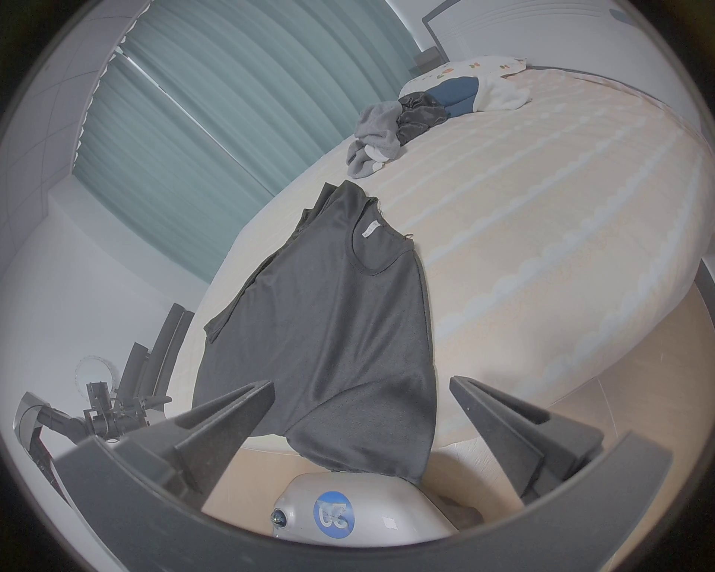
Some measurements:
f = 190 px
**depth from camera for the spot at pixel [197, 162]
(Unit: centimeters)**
121.1cm.

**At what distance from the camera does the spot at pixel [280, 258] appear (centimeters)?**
44.4cm.

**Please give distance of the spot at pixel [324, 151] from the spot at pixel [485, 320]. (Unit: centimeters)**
173.4cm.

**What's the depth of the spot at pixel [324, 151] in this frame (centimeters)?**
138.6cm.

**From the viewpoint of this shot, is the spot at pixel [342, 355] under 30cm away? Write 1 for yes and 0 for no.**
1

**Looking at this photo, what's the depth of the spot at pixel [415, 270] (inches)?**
7.8in.

